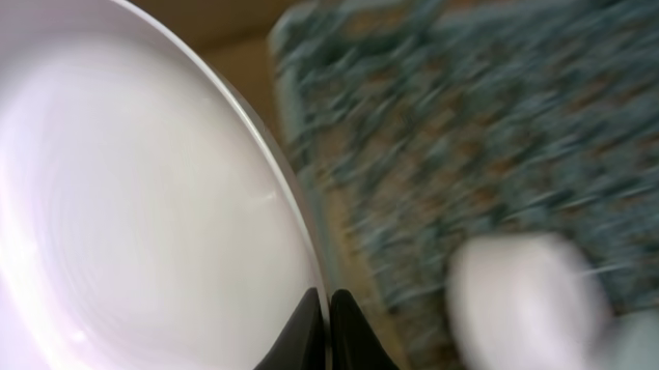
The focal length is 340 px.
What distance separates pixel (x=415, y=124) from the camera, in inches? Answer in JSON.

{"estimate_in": 14.3}

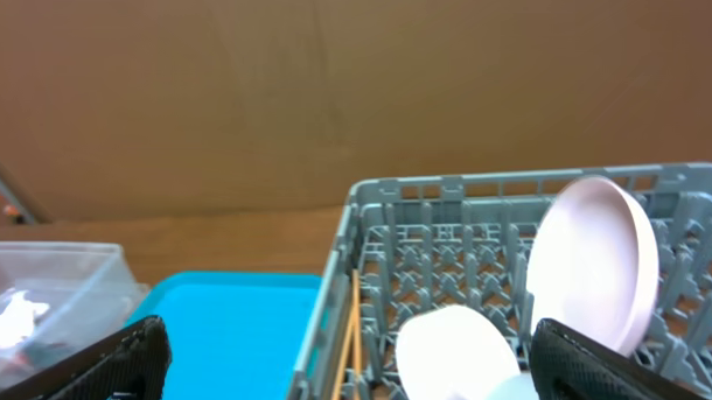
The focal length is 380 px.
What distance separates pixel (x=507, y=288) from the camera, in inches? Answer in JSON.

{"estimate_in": 19.2}

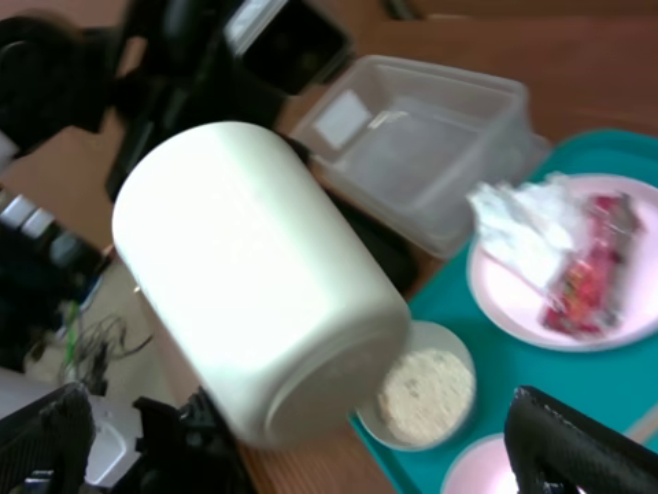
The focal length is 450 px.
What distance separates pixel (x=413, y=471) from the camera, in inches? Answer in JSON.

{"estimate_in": 16.4}

